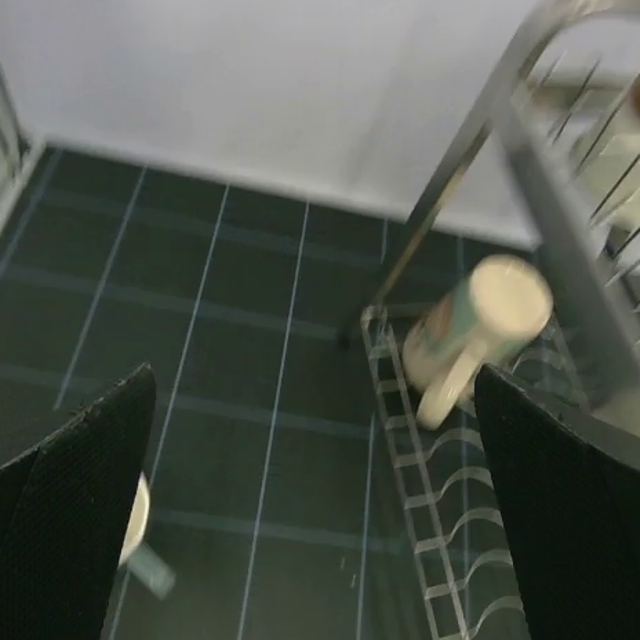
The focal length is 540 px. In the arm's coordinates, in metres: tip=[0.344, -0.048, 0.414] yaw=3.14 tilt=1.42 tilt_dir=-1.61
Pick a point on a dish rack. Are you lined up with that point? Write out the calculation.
Dish rack: pixel (593, 315)
Going straight down, the gripper lands at: (226, 555)
Offset right in the image: about 0.139 m
Offset up in the image: about 0.063 m
Image right, in the arm's axes = (cos(yaw), sin(yaw)) = (cos(3.14), sin(3.14)) = (-1.000, 0.002)
Image up, in the arm's axes = (-sin(yaw), cos(yaw)) = (-0.002, -1.000)
Move = offset right * image right + offset up * image up = 0.139 * (-1.000, 0.002) + 0.063 * (-0.002, -1.000) = (-0.139, -0.063) m
New position = tip + move = (0.344, -0.048) + (-0.139, -0.063) = (0.205, -0.111) m
Distance to move = sqrt((-0.139)^2 + (-0.063)^2) = 0.153 m
Lined up (within 0.02 m)? 0.153 >= 0.02, so no
